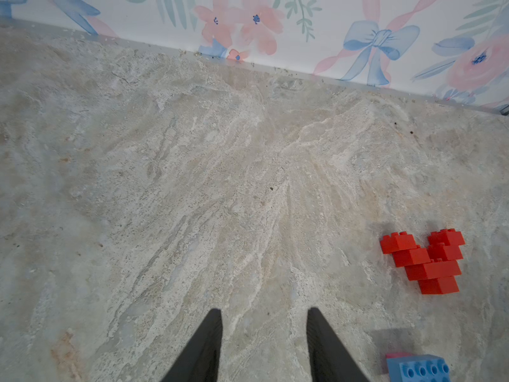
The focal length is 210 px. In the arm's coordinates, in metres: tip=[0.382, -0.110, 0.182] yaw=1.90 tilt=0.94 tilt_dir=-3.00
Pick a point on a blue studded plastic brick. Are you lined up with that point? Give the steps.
Blue studded plastic brick: pixel (425, 368)
Spot straight below the gripper: (229, 308)
Offset right in the picture ≈ 0.210 m
Offset up in the picture ≈ -0.056 m
Picture right, in the arm's axes = (cos(yaw), sin(yaw)) = (cos(1.90), sin(1.90)) = (-0.323, 0.946)
Picture up, in the arm's axes = (-sin(yaw), cos(yaw)) = (-0.946, -0.323)
Move = offset right × picture right + offset up × picture up = 0.210 × (-0.323, 0.946) + (-0.056) × (-0.946, -0.323) = (-0.015, 0.217) m
Target = tip + move = (0.382, -0.110) + (-0.015, 0.217) = (0.367, 0.107) m
Length of the move = √((-0.015)² + 0.217²) = 0.218 m
Lined up (within 0.02 m)? 0.218 ≥ 0.02, so no
